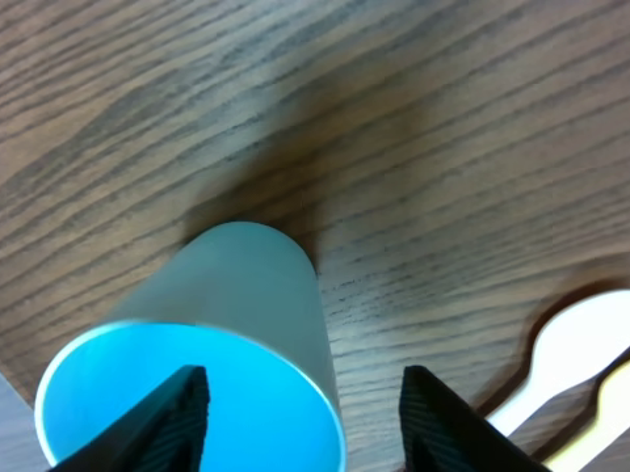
Operator: depth check: the spot at pixel 458,418 beyond the spot at pixel 431,63?
Options: No | Yes
Robot: No
Operator: Is the camera more than 22cm away from the spot at pixel 537,116?
Options: Yes | No
Robot: No
Operator: How far is the spot at pixel 382,235 from me, looking through this camera?
Options: 24.0cm | 17.0cm
Robot: 17.0cm
Operator: how far away is the spot at pixel 382,235 from the spot at pixel 431,63
Options: 12.6cm | 6.4cm | 24.6cm | 3.3cm
Robot: 6.4cm
Operator: What's the camera depth reading for the spot at pixel 135,138?
Options: 41.3cm | 9.7cm | 25.5cm | 15.7cm
Robot: 15.7cm
